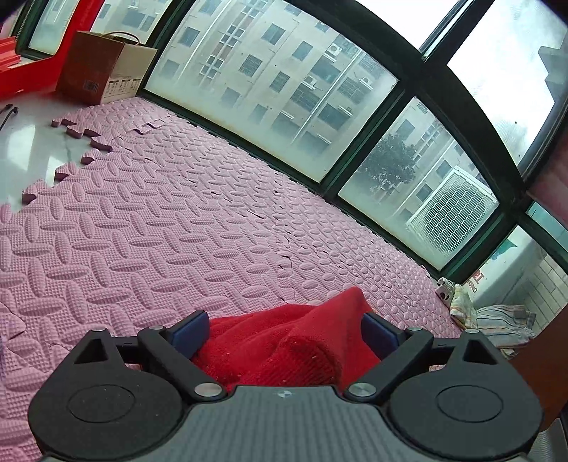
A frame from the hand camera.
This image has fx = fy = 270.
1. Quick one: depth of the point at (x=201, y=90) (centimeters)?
55.9 cm
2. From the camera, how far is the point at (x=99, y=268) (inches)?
6.5 in
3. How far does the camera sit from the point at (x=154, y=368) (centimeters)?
7.1 cm
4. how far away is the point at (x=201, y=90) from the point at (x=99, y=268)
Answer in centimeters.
58.1 cm
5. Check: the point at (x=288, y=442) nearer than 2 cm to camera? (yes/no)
no
